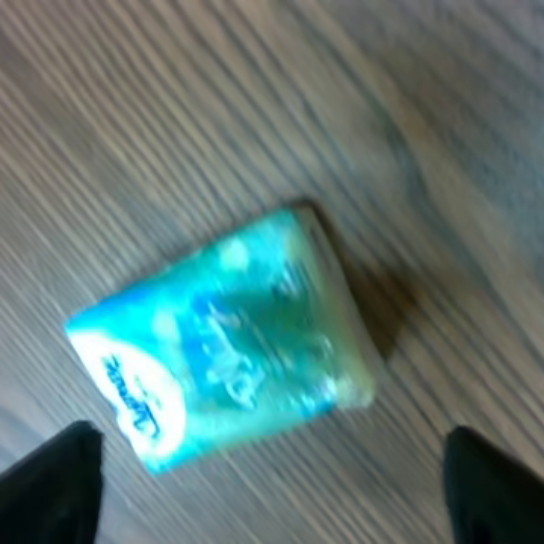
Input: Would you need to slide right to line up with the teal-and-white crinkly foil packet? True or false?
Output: false
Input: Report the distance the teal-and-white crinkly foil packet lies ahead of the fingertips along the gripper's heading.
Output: around 1.1 in
